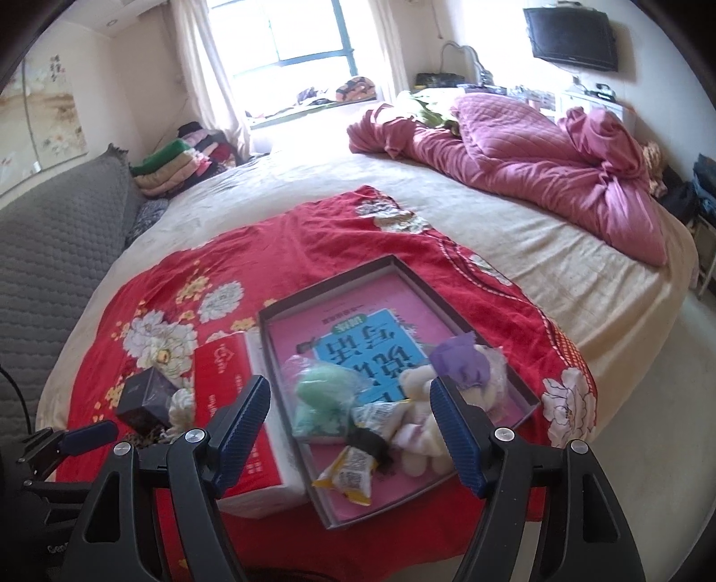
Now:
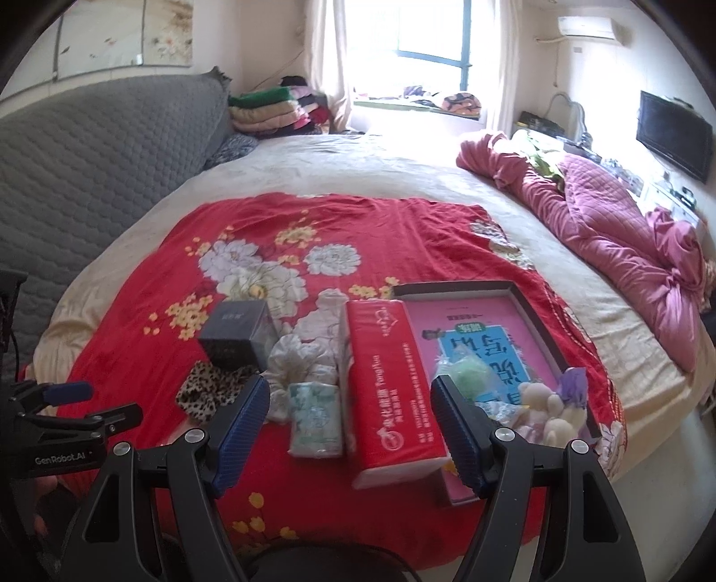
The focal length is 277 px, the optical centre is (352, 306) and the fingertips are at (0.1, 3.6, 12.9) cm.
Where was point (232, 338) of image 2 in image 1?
[132, 408]
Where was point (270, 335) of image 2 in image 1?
[171, 393]
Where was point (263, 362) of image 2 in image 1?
[167, 420]
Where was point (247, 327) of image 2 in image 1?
[141, 395]
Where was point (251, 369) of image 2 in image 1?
[159, 429]
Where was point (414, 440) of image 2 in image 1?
[243, 472]
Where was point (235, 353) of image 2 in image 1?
[144, 419]
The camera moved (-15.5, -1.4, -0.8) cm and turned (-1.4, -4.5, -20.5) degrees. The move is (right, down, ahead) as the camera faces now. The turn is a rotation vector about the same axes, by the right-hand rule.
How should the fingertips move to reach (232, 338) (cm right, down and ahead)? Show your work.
Match in image 1: (132, 408)
Lens distortion: too large to triangulate
Depth ≈ 28.9 cm
Right of the camera ≈ -13.5 cm
Down from the camera ≈ 3.6 cm
Offset = (right, down, depth) − fingertips = (-13.5, 3.6, 28.9) − (0.1, 3.6, 12.9) = (-13.6, 0.0, 16.0) cm
Between the fingers? no
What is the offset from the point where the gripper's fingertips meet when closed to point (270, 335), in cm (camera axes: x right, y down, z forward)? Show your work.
Match in image 1: (171, 393)
Lens distortion: too large to triangulate
Depth ≈ 35.3 cm
Right of the camera ≈ -10.8 cm
Down from the camera ≈ 3.8 cm
Offset = (right, down, depth) − fingertips = (-10.8, 3.8, 35.3) − (0.1, 3.6, 12.9) = (-10.9, 0.2, 22.4) cm
Between the fingers? no
